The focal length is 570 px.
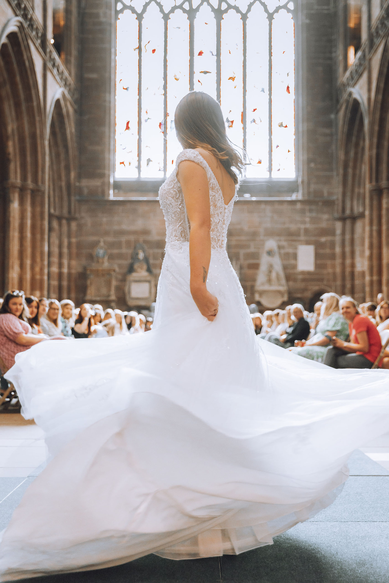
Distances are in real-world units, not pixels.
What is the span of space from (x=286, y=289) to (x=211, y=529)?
14.8 m

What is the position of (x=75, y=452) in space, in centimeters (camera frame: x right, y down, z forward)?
(-35, 48, 169)

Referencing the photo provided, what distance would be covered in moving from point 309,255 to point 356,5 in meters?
7.16

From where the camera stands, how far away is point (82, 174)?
16906 millimetres

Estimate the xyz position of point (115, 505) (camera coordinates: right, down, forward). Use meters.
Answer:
(-0.23, 0.62, 1.65)

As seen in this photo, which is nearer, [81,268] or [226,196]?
[226,196]

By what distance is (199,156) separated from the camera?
190 cm

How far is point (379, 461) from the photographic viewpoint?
360 centimetres

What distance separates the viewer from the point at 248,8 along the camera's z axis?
17359 millimetres

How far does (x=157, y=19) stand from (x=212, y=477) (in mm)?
17997

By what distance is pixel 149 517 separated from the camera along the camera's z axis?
1.65 meters

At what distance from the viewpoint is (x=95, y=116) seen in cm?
1700

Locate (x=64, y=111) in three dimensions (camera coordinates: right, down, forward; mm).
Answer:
(-3577, -4973, 15594)

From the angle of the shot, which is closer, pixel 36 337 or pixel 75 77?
pixel 36 337

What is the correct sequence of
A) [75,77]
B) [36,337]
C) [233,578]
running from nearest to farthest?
1. [233,578]
2. [36,337]
3. [75,77]

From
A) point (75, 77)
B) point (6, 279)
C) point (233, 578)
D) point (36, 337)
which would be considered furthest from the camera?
point (75, 77)

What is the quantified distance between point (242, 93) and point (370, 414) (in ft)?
54.7

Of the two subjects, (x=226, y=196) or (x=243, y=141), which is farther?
(x=243, y=141)

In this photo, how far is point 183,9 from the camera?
56.9 feet

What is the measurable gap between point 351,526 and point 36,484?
1.38 m

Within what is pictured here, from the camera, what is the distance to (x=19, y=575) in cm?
171

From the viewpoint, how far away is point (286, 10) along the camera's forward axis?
57.4 ft

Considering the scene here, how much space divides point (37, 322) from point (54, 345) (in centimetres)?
489
